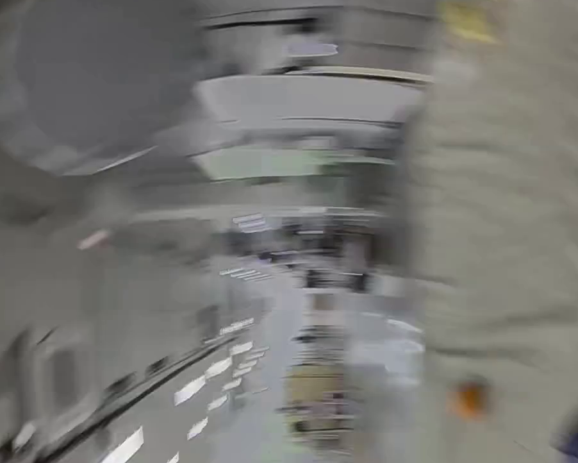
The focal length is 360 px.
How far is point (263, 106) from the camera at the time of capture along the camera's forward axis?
10.587 ft

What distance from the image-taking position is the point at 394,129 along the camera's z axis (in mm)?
2740

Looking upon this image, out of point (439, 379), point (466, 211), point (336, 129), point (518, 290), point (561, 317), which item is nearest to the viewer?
point (561, 317)

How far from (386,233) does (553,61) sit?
3095 millimetres

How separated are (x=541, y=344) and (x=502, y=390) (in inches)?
6.52

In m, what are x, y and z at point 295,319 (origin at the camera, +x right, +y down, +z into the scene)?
(0.116, 1.689, 6.946)

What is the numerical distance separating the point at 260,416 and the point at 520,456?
23.054ft

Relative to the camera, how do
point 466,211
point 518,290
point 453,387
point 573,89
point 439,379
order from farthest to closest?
point 439,379 > point 453,387 > point 466,211 > point 518,290 > point 573,89

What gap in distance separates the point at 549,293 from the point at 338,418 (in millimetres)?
6738

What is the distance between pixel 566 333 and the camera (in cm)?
37.3

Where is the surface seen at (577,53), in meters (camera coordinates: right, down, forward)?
(0.326, -0.240, 0.319)

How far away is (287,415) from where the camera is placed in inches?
253.91

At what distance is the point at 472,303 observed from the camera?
672mm

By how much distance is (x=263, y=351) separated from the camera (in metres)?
6.91

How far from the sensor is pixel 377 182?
3.51 meters

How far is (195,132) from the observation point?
11.690 feet

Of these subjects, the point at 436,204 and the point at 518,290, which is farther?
the point at 436,204

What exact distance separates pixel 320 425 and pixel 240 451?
71.55 inches

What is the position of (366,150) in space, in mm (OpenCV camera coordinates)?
(813, -904, 3900)

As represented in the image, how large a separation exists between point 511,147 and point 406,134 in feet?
6.89

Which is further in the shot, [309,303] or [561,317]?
[309,303]

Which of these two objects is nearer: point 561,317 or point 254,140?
point 561,317

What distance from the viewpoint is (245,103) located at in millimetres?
3096
